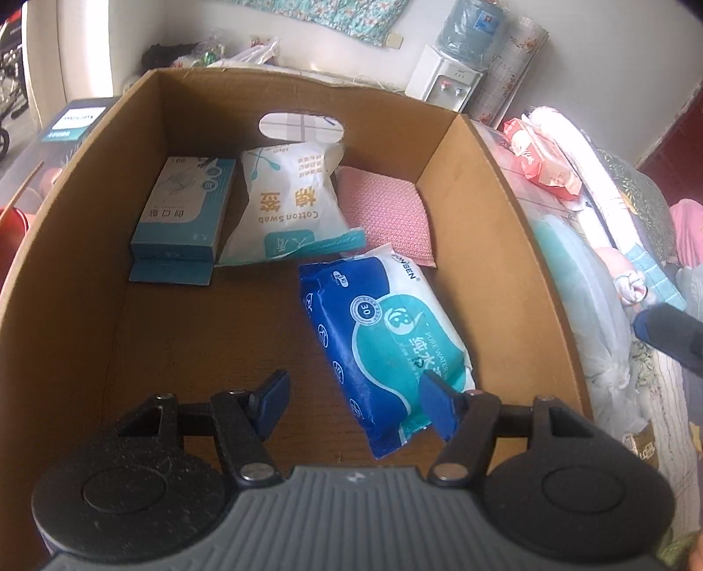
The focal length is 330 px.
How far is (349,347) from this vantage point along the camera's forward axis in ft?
0.647

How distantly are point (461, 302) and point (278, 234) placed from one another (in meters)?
0.150

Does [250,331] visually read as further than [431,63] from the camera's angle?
No

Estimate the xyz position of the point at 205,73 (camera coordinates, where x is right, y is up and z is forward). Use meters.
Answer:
(-0.124, 0.187, 0.203)

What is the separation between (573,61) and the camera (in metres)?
1.261

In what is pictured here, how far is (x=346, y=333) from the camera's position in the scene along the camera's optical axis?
201 millimetres

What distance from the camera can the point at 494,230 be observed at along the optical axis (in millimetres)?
217

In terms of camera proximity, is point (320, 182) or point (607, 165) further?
point (607, 165)

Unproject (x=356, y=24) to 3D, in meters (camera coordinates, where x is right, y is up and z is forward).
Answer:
(0.003, 1.392, 1.229)

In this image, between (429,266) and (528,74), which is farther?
(528,74)

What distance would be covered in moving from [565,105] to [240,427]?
8.013 feet

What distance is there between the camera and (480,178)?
0.232 m

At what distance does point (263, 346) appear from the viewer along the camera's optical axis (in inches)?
8.88

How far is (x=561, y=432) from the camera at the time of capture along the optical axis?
0.073m

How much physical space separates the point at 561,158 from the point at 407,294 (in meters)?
0.497

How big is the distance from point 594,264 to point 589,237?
0.328m

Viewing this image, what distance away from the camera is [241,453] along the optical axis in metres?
0.063
